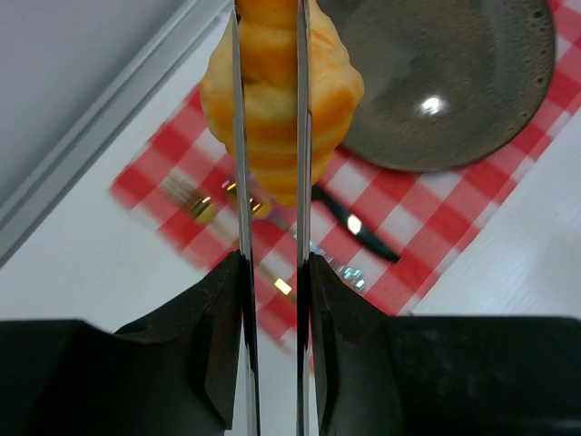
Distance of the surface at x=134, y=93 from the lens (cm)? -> 37.7
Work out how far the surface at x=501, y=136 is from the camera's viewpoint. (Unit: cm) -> 32.6
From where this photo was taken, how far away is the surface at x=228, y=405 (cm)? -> 9.8
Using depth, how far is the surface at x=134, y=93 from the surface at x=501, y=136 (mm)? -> 370
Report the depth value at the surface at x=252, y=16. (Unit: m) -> 0.142
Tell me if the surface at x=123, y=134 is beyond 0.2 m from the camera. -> yes
